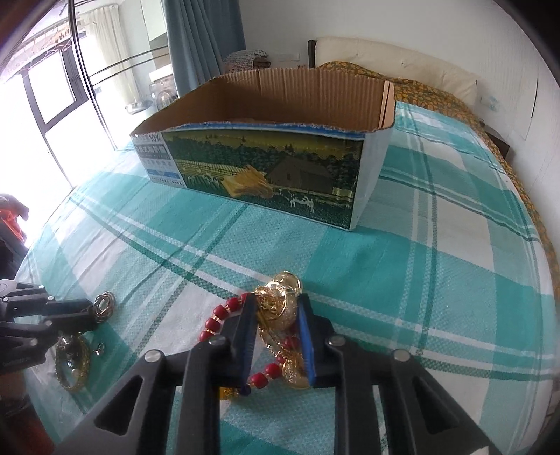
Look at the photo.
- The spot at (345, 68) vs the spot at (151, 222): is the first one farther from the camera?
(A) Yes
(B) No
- A
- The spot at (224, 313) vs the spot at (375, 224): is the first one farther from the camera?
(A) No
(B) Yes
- A
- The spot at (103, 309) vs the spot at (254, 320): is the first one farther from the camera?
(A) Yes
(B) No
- A
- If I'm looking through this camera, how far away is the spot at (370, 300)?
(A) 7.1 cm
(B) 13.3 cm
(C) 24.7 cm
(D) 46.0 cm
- B
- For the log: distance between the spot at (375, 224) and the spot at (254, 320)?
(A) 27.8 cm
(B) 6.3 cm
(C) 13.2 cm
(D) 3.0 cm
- C
